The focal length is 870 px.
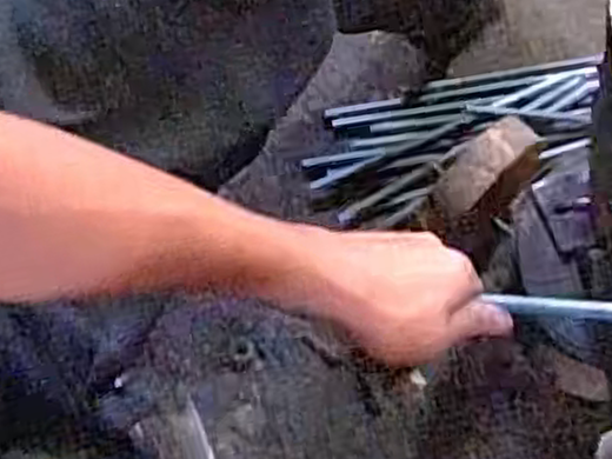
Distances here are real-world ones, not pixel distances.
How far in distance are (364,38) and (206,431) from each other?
45.0 centimetres

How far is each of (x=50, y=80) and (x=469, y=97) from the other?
0.58 metres

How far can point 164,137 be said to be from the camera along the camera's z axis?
20.32 inches

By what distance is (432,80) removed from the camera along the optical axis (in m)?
0.97

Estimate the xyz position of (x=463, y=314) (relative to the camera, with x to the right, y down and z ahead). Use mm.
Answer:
(92, 49, 515)

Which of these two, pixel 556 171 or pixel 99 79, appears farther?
pixel 556 171

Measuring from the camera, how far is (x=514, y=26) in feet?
3.30

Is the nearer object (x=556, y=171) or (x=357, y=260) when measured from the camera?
(x=357, y=260)

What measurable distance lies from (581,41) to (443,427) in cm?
47.4

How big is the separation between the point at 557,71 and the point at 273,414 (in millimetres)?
481

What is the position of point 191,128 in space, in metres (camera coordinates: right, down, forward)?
(-0.068, -0.061, 0.522)

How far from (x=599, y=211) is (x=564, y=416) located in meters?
0.24

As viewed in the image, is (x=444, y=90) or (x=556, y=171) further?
(x=444, y=90)

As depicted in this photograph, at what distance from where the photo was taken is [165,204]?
1.299 ft

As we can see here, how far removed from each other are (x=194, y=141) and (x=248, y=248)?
0.440 feet

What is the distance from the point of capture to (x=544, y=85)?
37.24 inches

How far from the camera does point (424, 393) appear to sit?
0.92 m

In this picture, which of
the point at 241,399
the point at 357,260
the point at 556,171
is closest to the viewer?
the point at 357,260

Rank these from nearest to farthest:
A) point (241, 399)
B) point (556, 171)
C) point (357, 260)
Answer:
point (357, 260), point (556, 171), point (241, 399)

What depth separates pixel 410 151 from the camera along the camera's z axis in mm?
944

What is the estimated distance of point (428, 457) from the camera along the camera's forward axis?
2.931 ft

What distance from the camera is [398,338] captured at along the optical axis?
48.7 cm

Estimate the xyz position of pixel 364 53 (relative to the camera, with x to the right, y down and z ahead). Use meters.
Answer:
(0.066, -0.201, 0.974)
